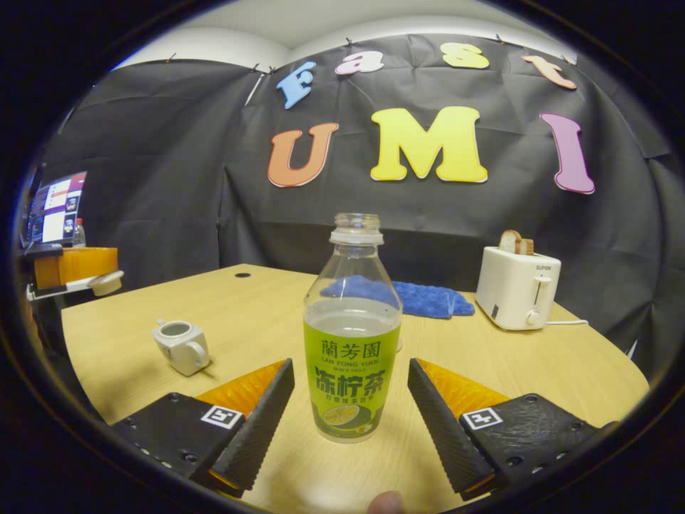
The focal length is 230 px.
**The white toaster near (516, 288) is less than 8 inches from camera, true?
Options: No | Yes**
No

**Point (225, 294) or point (185, 330): which one is nearer the camera?
Options: point (225, 294) | point (185, 330)**
point (185, 330)

**How far back from the lens is the blue cloth near (428, 298)?
Options: 20.0 inches | 13.2 inches**
20.0 inches

**Say which is nearer to the lens: point (198, 137) or point (234, 362).
Options: point (234, 362) | point (198, 137)**
point (234, 362)

**between point (173, 265) and point (448, 364) which is further from camera
Options: point (173, 265) | point (448, 364)**
point (173, 265)

**If I drew a straight line from the blue cloth near (428, 298) to the white toaster near (516, 288), how long would it be?
Options: 28.7 inches | 8.7 inches | 15.8 inches**
8.7 inches

**Estimate depth: point (495, 210).
Options: 20.3 inches | 10.8 inches | 38.2 inches**
20.3 inches

